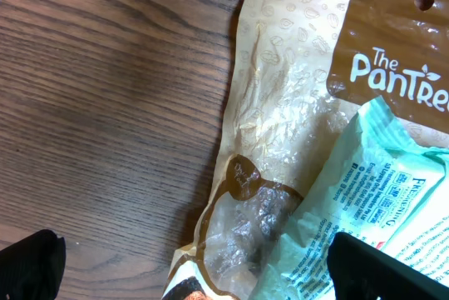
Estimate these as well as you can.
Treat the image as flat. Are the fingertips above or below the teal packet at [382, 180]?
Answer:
Below
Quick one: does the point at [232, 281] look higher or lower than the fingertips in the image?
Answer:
Lower
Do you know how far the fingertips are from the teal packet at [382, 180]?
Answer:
Approx. 7.1 centimetres
